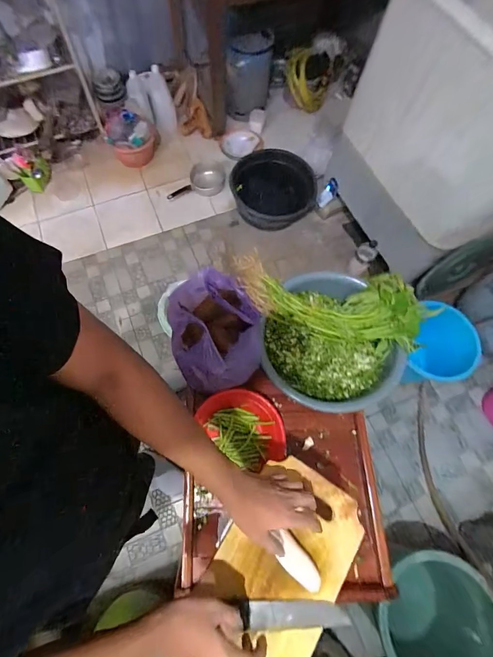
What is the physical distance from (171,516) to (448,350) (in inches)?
47.06

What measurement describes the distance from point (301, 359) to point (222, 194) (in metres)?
1.20

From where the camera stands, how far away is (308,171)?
1.56 m

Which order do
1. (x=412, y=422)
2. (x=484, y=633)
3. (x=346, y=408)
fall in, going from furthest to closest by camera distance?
(x=412, y=422) → (x=484, y=633) → (x=346, y=408)

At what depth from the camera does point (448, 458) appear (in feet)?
4.60

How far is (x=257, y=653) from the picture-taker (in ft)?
1.32

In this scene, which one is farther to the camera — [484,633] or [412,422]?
[412,422]

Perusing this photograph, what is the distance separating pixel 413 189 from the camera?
1.25 metres

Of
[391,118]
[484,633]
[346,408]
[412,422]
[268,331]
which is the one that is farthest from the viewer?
[412,422]

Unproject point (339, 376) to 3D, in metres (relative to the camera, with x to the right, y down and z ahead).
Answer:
(0.200, 0.105, 0.734)

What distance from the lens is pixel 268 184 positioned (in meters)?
1.62

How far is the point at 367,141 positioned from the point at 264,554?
1516mm

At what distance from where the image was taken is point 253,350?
26.50 inches

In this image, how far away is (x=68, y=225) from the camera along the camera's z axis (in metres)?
1.54

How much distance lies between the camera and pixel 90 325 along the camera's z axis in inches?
11.79

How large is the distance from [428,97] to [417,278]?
0.62m

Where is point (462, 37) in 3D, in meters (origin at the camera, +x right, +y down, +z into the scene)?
(0.561, -0.772, 0.883)

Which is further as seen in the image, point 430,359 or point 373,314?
point 430,359

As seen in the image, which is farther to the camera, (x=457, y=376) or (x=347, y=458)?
(x=457, y=376)

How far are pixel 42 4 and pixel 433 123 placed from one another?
1.78m

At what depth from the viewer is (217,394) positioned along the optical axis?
72.9 cm

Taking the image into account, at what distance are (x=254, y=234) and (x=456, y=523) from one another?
1432 mm

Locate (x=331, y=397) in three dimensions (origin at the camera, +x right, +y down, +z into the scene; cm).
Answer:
(17.8, 14.8, 72.0)
